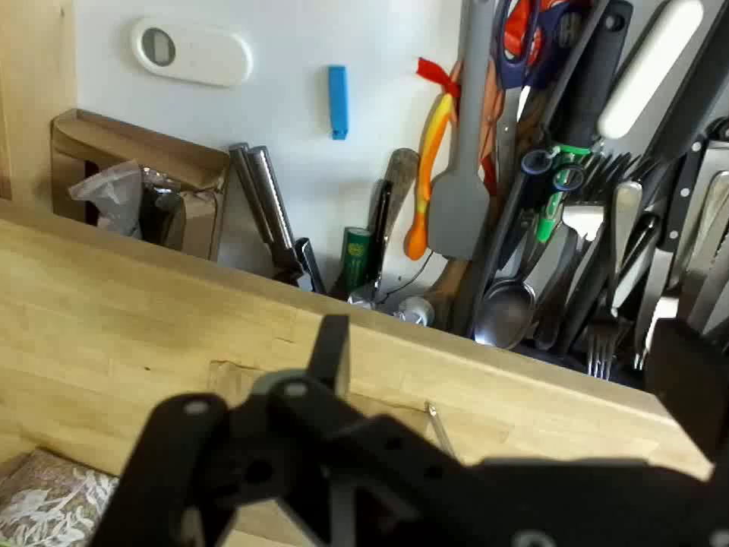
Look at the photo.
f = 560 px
Question: Seen from the camera, which is farther off, the surface at (233, 495) or the cardboard box located at (136, 141)?
Answer: cardboard box located at (136, 141)

Question: Tell me the distance between the camera and the white gadget located at (193, 54). (in millimeters)
Answer: 481

Question: Straight-line distance, the grey spatula located at (459, 217) to the surface at (330, 482), in millimeters?
Answer: 438

